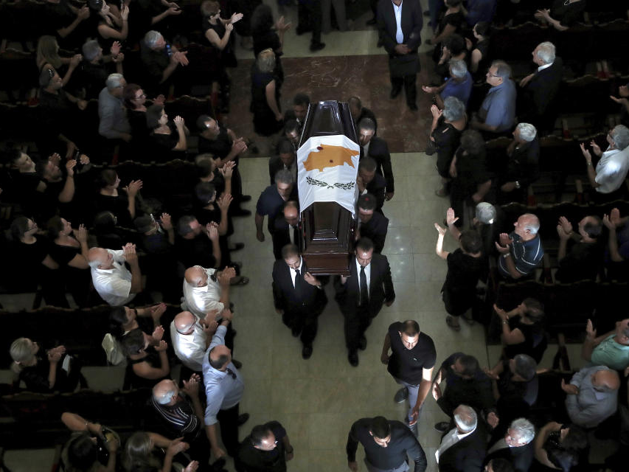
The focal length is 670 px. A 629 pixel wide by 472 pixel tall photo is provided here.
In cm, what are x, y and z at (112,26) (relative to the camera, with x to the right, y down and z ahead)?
(-241, -251, 803)

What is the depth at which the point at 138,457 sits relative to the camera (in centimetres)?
484

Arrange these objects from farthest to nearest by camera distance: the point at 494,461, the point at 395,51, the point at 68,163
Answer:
the point at 395,51, the point at 68,163, the point at 494,461

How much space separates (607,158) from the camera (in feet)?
21.0

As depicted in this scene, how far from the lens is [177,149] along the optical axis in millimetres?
7018

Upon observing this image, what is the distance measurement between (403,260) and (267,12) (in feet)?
10.6

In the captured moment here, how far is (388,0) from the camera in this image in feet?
25.5

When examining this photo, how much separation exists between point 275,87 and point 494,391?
13.6 ft

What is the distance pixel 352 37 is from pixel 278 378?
198 inches

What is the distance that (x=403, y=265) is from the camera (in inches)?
289

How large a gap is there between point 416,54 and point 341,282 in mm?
3291

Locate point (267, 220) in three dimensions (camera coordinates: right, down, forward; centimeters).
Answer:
(-55, -18, 780)

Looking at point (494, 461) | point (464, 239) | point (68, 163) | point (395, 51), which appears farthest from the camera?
point (395, 51)

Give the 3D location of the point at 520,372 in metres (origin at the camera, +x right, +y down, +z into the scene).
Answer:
(1.58, 1.05, 5.09)

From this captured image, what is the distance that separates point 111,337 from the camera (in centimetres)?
593

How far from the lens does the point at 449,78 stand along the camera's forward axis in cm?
785

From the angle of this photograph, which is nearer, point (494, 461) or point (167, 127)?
point (494, 461)

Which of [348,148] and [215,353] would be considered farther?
[348,148]

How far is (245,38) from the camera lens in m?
9.27

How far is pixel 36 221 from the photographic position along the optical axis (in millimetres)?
7102

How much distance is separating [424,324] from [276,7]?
537cm

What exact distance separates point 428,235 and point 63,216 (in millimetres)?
3935
